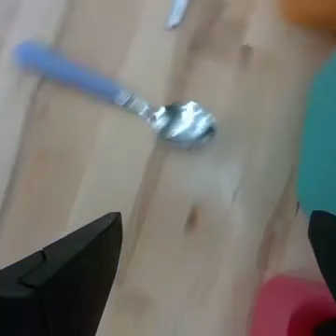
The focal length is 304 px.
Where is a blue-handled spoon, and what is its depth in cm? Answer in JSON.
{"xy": [122, 93], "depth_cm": 23.4}
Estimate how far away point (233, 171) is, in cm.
24.3
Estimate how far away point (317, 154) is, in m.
0.200
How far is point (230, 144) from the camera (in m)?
0.244
